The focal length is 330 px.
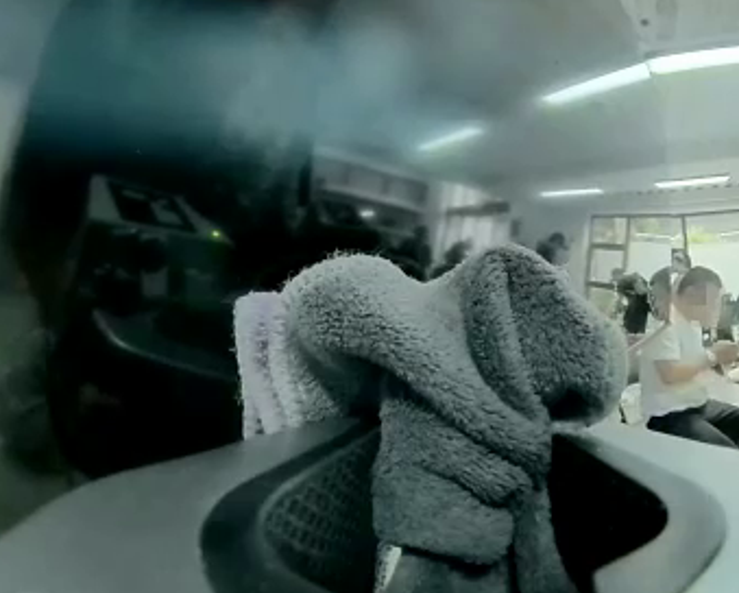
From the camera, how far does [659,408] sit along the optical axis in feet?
3.700

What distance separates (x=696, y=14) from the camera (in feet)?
3.171

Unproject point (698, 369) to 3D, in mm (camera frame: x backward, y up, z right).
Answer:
(-1009, -393, 1442)

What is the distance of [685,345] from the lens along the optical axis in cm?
104.8

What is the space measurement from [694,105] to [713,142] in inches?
39.58

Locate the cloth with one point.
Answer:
(452,356)

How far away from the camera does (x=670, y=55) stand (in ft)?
3.520

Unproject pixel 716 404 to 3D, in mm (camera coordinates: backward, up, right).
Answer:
(-1044, -625, 1665)

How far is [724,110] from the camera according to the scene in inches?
66.59

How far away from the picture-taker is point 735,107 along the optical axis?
62.68 inches

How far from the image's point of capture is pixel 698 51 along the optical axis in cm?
94.9

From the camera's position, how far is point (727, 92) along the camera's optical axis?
147.9cm
